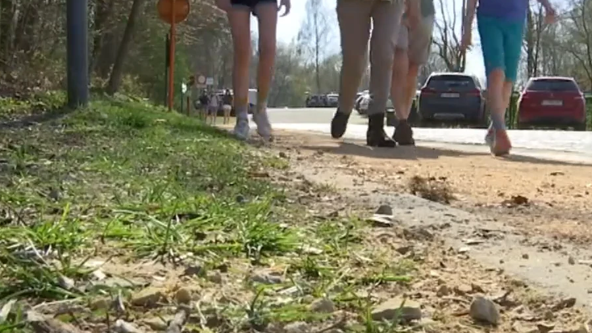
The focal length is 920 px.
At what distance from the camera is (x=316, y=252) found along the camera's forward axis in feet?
6.99

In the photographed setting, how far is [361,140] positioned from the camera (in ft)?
29.5

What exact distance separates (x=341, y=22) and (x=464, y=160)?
1.57 metres

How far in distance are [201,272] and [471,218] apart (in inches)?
49.3

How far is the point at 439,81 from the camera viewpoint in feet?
84.7

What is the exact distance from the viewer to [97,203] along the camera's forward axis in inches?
100

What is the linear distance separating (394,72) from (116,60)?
12.7 meters

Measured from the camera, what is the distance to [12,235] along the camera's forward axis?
198cm

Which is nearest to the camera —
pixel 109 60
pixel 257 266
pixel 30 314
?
pixel 30 314

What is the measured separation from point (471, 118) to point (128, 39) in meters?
9.91

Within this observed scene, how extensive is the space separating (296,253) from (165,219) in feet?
1.33

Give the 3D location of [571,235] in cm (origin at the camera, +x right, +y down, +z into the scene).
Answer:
(88, 22, 290)

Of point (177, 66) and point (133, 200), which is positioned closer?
point (133, 200)

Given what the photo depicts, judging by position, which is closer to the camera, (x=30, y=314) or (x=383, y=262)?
(x=30, y=314)

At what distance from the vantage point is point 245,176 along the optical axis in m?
3.67

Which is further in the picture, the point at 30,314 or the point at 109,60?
the point at 109,60

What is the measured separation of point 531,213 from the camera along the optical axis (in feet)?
11.2

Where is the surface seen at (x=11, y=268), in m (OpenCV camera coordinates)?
(-0.51, 0.18, 1.72)

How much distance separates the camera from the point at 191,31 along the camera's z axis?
101 ft

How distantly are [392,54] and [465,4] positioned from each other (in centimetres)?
81

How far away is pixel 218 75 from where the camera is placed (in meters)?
75.5

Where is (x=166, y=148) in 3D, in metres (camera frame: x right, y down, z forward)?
(-0.62, -0.09, 4.46)

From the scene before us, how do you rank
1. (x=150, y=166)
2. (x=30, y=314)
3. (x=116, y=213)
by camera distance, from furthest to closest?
(x=150, y=166), (x=116, y=213), (x=30, y=314)
